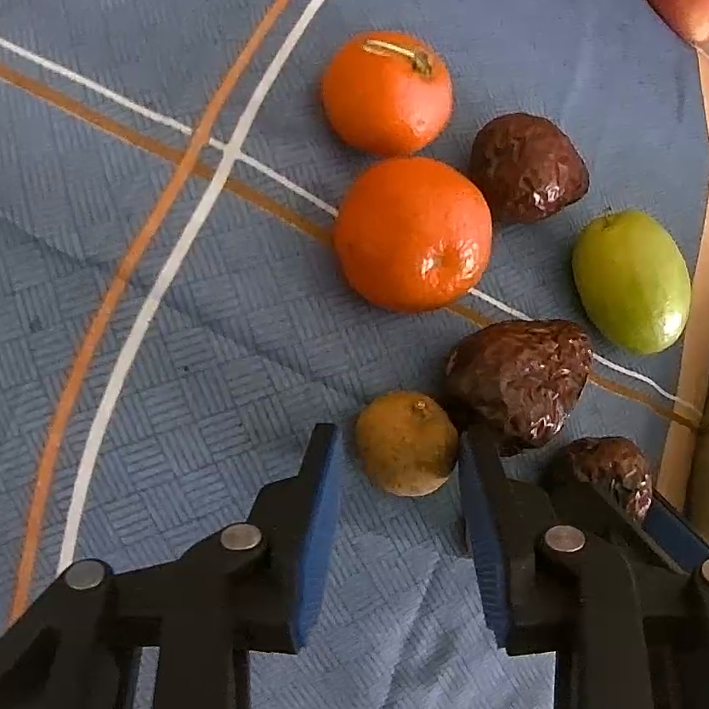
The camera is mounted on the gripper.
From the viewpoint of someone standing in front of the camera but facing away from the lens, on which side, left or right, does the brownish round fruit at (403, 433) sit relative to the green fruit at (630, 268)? left
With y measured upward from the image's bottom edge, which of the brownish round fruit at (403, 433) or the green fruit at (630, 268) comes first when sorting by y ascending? the brownish round fruit
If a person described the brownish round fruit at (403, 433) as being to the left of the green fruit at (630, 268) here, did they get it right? yes
